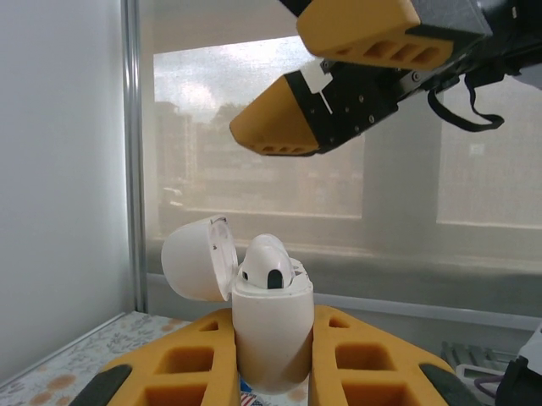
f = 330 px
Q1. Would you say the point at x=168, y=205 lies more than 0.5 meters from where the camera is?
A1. yes

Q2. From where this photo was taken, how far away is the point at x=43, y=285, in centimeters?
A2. 65.2 centimeters

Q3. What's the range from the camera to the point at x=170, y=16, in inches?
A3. 32.0 inches

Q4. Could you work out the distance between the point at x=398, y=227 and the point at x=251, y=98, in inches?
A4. 17.5 inches

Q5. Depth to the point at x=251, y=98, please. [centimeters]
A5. 78.0 centimeters

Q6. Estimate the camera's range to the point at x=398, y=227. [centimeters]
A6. 72.8 centimeters

